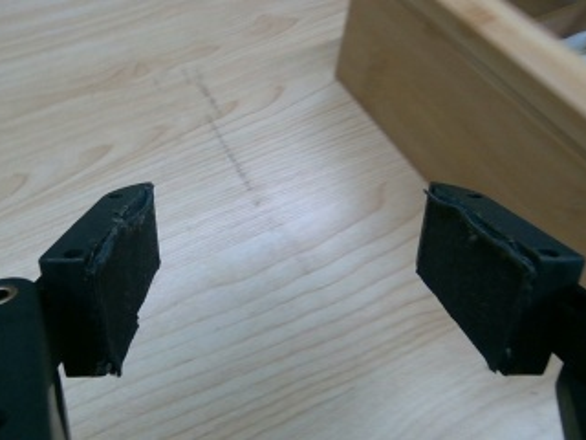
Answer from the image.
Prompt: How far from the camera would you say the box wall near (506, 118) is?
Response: 17.2 cm

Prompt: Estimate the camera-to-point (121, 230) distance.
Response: 8.1 cm

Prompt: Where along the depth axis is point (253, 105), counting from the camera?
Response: 25.1 cm

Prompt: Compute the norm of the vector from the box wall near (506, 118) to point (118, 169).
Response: 19.3 cm

